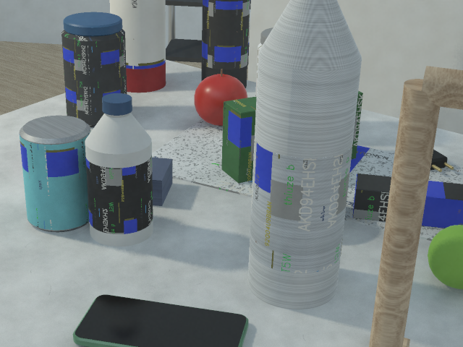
(1) How much is the distance from the phone @ (157,325) to the jar @ (92,62)?
Solution: Approx. 49.4cm
(2) From the camera, how far is the jar @ (92,62)?
Solution: Approx. 105.8cm
(3) What distance separates the bottle @ (119,176) from the camera?
Solution: Approx. 77.5cm
(4) Please report the distance between the lens and the point at (157,297).
Solution: Approx. 72.8cm
(5) Tell me if the can @ (55,172) is farther away than the phone @ (157,325). Reply YES or NO.
Solution: YES
(6) Is the camera more than 30cm away from the point at (323,135)? Reply YES or NO.
Solution: YES
